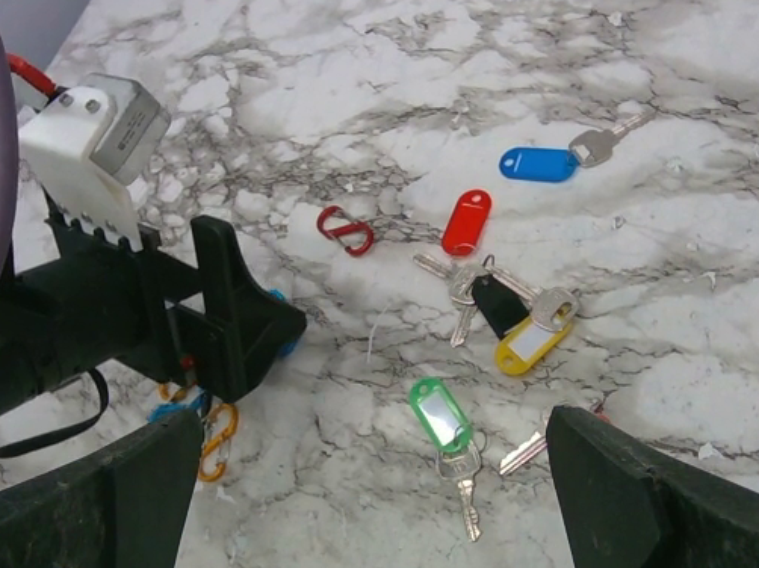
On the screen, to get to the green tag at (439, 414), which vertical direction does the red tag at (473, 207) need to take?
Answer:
down
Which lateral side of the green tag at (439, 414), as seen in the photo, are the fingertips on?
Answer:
left
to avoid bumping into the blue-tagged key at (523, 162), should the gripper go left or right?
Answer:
left
